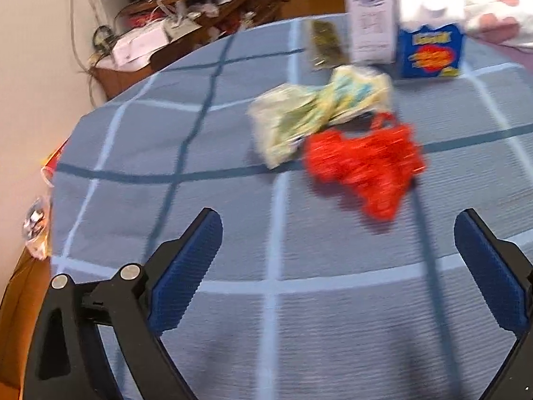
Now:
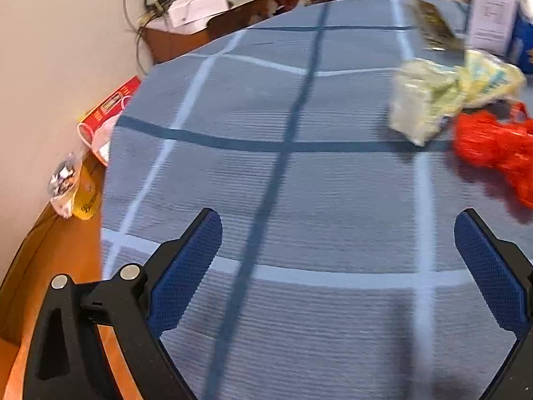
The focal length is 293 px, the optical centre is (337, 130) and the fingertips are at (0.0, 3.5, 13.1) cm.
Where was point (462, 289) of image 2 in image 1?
[303, 296]
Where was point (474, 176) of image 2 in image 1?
[327, 191]
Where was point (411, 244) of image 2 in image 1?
[264, 255]
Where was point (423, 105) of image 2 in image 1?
[272, 131]
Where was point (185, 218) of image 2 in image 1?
[105, 242]
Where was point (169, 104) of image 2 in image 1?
[93, 150]
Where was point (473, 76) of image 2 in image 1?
[337, 93]
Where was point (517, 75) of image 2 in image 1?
[381, 85]
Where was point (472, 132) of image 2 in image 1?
[317, 151]
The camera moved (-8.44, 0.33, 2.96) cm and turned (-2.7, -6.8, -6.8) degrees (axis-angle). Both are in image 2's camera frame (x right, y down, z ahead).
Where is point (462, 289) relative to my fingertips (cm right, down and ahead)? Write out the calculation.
In image 1: (303, 296)
Lens distortion: too large to triangulate
Depth ~ 14.1 cm
Right of the camera ~ 7.2 cm
Down from the camera ~ 9.2 cm
Offset = (right, down, depth) - fingertips = (7.2, 9.2, 14.1) - (0.0, 3.5, 13.1) = (7.2, 5.7, 1.0) cm
Between the fingers? no
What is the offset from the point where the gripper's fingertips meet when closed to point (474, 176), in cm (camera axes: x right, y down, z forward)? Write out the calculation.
In image 1: (327, 191)
Lens distortion: too large to triangulate
Depth ~ 19.7 cm
Right of the camera ~ 10.0 cm
Down from the camera ~ 3.4 cm
Offset = (right, down, depth) - fingertips = (10.0, 3.4, 19.7) - (0.0, 3.5, 13.1) = (10.0, -0.1, 6.6) cm
Between the fingers? no
